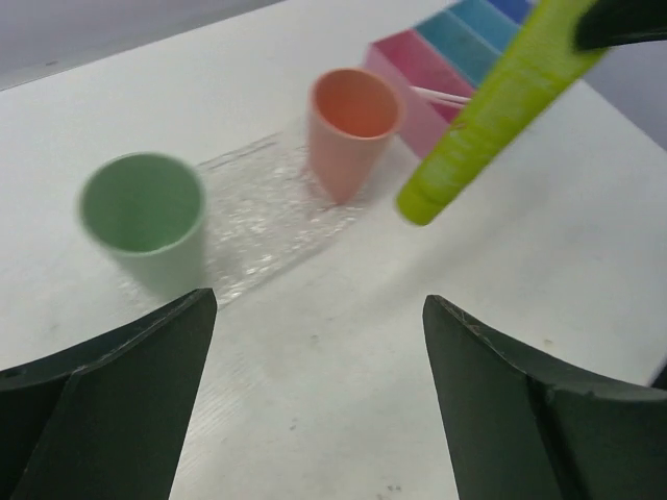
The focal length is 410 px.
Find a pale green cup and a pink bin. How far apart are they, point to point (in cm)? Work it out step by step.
Pale green cup: pixel (142, 203), depth ≈ 34.4 cm
Pink bin: pixel (401, 57), depth ≈ 55.7 cm
Gap in the image plane ≈ 34.1 cm
Depth gap = 55.7 - 34.4 = 21.3 cm
Total distance = sqrt(gap in the image plane^2 + depth gap^2) = sqrt(34.1^2 + 21.3^2) = 40.2 cm
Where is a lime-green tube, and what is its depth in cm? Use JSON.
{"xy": [540, 63], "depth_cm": 18.3}
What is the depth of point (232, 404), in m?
0.37
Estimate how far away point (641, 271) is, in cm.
52.3
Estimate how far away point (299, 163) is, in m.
0.49
